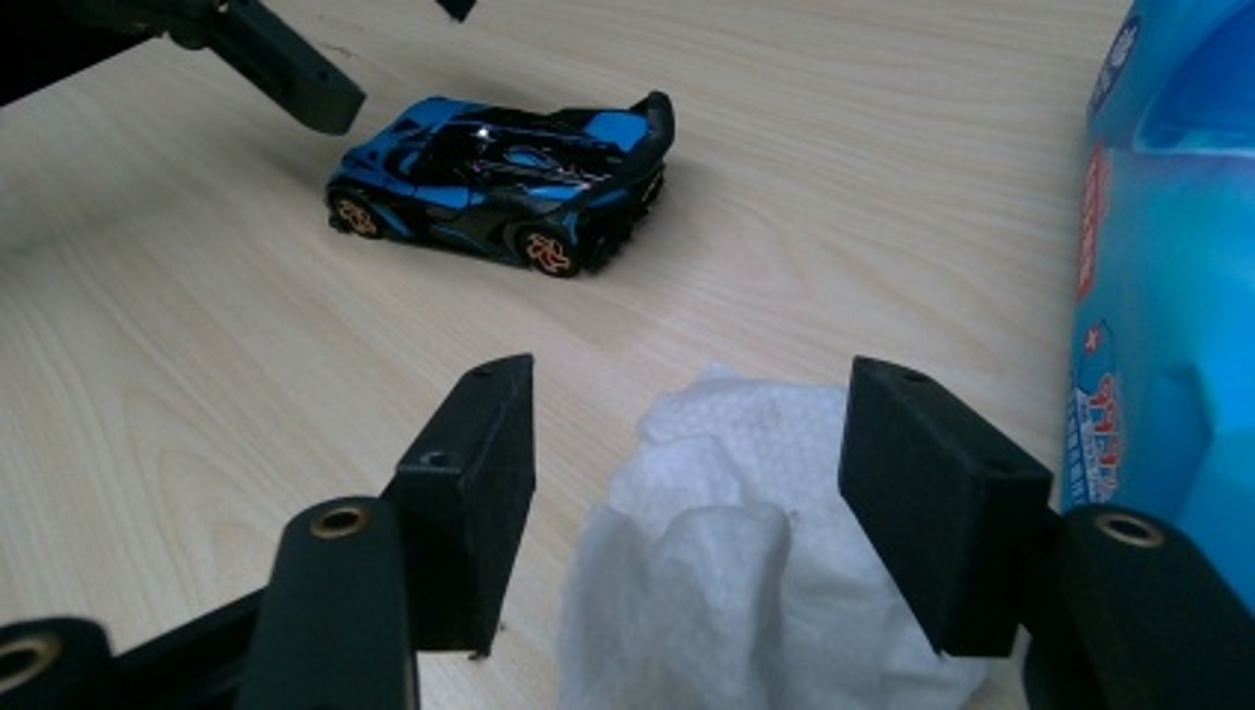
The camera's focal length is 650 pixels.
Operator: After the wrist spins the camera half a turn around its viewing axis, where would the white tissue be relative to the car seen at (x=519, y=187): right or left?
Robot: left
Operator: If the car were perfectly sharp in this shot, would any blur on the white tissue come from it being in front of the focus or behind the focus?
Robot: in front of the focus
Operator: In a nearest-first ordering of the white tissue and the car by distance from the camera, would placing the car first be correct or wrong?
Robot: wrong
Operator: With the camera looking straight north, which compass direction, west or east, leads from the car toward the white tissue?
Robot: east
